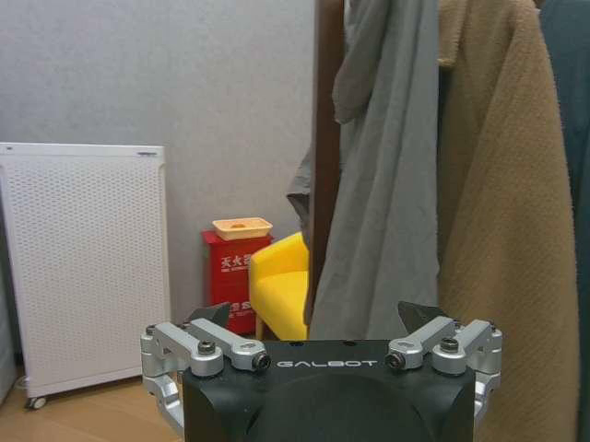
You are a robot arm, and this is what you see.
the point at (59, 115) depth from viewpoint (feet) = 4
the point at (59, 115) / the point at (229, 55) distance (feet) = 2
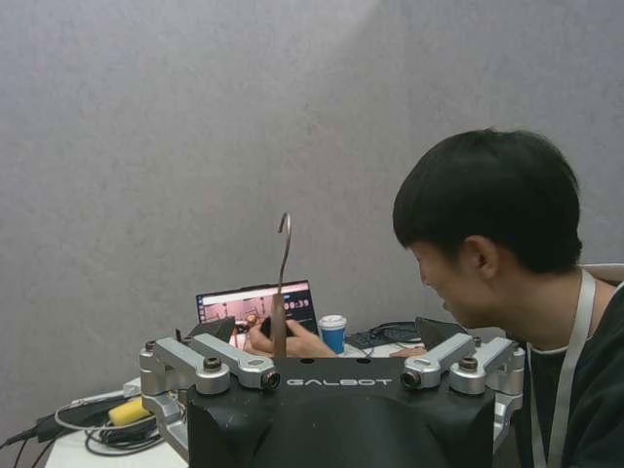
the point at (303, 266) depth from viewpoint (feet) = 3
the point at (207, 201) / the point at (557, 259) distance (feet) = 3
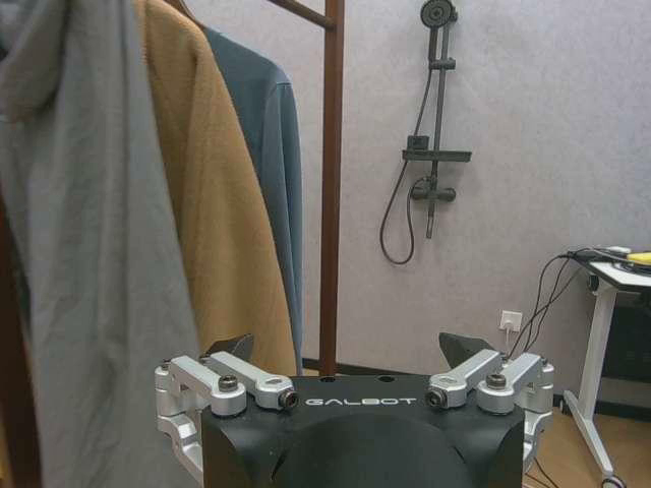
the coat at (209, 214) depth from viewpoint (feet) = 1
